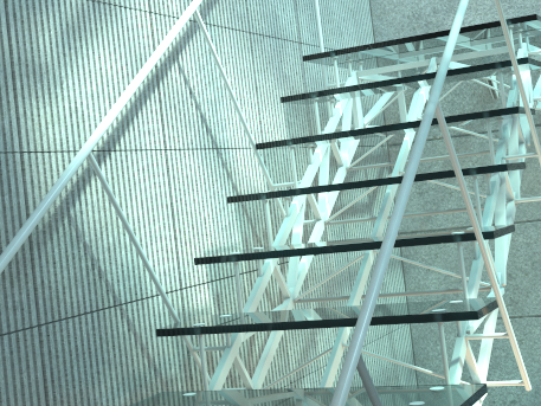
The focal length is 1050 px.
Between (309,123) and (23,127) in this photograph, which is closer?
(23,127)

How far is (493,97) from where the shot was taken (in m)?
4.57

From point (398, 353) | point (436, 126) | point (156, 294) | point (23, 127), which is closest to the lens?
point (23, 127)

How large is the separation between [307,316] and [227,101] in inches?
41.1

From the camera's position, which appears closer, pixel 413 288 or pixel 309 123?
pixel 309 123

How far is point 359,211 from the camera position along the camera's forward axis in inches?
172

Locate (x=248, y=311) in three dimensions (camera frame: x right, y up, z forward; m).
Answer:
(-0.06, -0.30, 2.91)

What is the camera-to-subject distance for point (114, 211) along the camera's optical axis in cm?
275

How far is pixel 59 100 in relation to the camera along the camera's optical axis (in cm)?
258

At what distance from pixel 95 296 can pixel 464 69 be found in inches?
54.1

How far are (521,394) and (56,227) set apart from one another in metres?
2.72

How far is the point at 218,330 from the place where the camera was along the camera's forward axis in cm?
261

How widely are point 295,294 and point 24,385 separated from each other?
105cm

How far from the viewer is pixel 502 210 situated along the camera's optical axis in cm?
302

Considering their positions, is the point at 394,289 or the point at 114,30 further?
the point at 394,289

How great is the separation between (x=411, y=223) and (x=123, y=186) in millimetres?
2209

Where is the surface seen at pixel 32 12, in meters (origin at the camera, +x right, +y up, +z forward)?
(-0.58, 0.46, 2.52)

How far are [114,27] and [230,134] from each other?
69cm

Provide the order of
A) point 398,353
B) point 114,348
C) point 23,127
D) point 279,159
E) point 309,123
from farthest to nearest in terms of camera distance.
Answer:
point 398,353
point 309,123
point 279,159
point 114,348
point 23,127

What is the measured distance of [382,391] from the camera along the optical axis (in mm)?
2375

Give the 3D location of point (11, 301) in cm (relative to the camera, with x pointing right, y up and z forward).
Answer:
(-58, -22, 235)

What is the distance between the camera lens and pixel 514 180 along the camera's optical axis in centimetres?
323

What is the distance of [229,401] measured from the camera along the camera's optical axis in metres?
2.45
